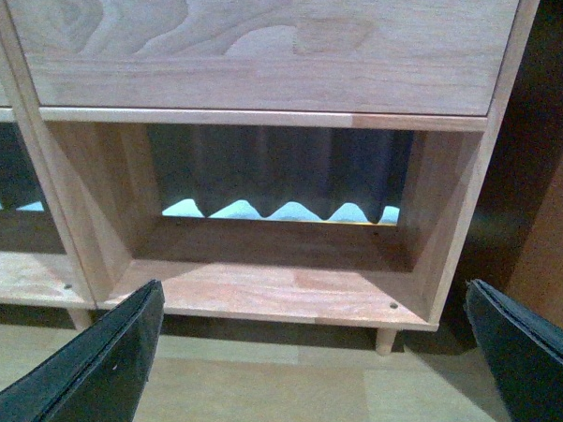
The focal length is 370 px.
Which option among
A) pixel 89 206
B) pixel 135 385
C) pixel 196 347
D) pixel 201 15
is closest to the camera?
pixel 135 385

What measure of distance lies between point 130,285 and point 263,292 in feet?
0.803

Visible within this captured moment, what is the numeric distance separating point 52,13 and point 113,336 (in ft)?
1.501

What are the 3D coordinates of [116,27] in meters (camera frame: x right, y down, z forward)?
(-0.178, -0.199, 0.400)

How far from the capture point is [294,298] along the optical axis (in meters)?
0.675

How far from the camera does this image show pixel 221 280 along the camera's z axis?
70.6 centimetres

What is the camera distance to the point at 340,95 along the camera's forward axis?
16.47 inches

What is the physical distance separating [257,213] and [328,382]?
1.310ft

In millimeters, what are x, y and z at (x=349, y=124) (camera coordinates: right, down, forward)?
(79, -100, 433)

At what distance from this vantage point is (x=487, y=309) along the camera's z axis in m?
0.091

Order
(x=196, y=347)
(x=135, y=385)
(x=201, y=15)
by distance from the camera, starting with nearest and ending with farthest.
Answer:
(x=135, y=385)
(x=201, y=15)
(x=196, y=347)

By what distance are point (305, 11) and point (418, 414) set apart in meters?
0.617

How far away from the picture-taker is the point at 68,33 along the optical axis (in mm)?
411

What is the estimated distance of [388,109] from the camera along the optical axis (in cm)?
42.2

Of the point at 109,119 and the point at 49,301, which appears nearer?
the point at 109,119

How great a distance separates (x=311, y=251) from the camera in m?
0.759

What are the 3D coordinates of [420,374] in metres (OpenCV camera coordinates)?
(0.247, 0.292, 0.660)

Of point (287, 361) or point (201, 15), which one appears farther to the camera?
point (287, 361)

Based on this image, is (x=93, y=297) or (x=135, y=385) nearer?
(x=135, y=385)

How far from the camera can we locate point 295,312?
65.3 cm

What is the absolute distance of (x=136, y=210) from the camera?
0.745 meters

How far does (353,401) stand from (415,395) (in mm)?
107

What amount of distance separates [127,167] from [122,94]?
28.8 cm
